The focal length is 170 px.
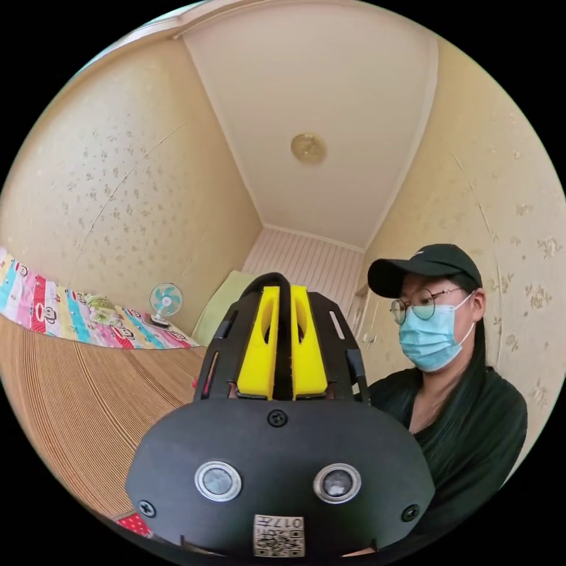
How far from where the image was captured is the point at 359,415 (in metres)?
0.046

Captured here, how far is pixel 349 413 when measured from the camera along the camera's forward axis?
0.047m

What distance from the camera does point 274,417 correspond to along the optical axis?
0.049 m

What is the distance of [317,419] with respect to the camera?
46 millimetres

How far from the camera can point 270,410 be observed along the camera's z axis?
0.049m

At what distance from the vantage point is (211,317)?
8.646ft

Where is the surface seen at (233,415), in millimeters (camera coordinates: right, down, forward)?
(-18, 44, 46)

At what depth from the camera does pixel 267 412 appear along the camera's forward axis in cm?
4.8

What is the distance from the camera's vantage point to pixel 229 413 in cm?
4.7

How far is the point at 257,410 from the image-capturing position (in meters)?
0.049
